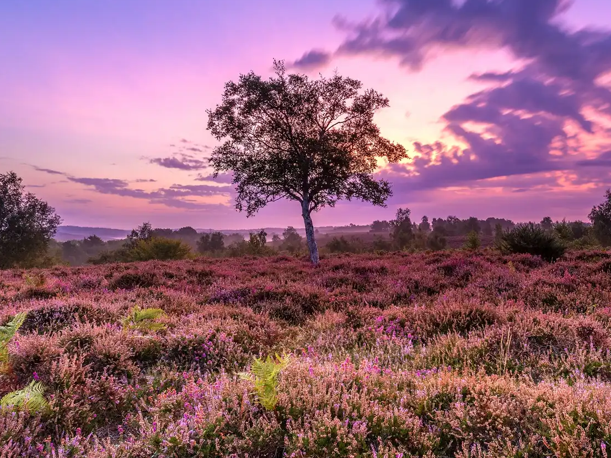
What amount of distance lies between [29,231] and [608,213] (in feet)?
300

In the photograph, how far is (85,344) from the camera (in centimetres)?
582

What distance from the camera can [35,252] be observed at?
51.1 metres

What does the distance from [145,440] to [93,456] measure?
1.21 ft

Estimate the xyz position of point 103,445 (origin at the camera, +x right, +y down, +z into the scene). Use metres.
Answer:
(-1.73, 1.89, 3.53)

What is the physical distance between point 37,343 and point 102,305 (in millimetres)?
3269

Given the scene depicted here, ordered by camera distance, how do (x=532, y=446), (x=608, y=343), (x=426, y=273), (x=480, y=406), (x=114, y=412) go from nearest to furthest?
1. (x=532, y=446)
2. (x=480, y=406)
3. (x=114, y=412)
4. (x=608, y=343)
5. (x=426, y=273)

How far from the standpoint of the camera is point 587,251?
58.2 ft

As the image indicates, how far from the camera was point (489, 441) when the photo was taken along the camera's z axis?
307 cm

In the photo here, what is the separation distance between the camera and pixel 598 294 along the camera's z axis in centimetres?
823

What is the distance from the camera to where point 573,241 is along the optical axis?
26.1 m

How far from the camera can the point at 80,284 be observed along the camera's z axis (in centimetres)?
1295

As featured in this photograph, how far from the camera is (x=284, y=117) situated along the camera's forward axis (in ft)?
64.2

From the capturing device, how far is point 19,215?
167ft

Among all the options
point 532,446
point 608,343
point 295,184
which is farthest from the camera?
point 295,184

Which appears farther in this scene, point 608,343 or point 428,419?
point 608,343

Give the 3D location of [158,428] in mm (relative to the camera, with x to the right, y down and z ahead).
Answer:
(-1225, 1706, 3423)

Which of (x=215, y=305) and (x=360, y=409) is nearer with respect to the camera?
(x=360, y=409)

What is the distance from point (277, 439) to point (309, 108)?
17.8 meters

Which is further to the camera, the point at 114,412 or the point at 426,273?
the point at 426,273

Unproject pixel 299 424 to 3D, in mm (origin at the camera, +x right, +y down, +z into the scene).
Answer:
(-31, 1710, 3385)

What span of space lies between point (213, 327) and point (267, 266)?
36.7ft

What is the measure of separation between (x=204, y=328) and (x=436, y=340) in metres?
3.74
